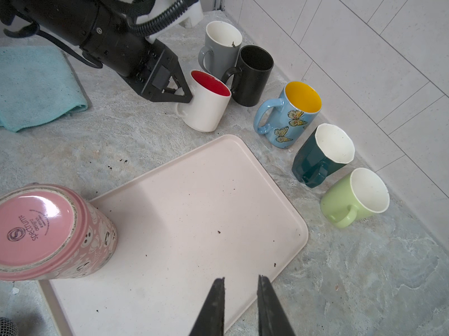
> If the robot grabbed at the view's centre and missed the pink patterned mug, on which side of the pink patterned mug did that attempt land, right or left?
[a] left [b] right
[b]
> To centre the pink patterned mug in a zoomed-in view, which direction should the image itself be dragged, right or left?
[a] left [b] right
[b]
